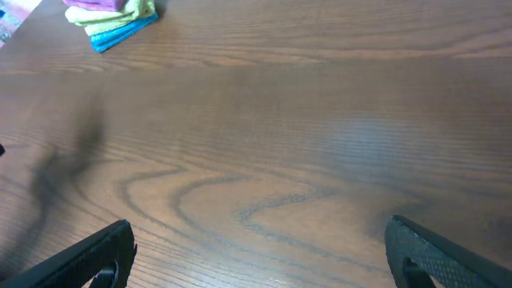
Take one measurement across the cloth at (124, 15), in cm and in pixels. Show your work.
True span: about 15.9 cm
Edge pixels: (71, 22), (154, 12)
Span in the image = sqrt((154 - 71)^2 + (22 - 12)^2) = 84 px
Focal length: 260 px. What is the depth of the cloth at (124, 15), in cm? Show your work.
Depth = focal length * true span / span in the image = 260 * 15.9 / 84 = 49.2 cm
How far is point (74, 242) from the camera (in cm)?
34.9
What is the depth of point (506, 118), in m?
0.253
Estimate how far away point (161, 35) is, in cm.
51.8
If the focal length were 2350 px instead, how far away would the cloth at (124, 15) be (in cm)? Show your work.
Depth = focal length * true span / span in the image = 2350 * 15.9 / 84 = 444.8 cm
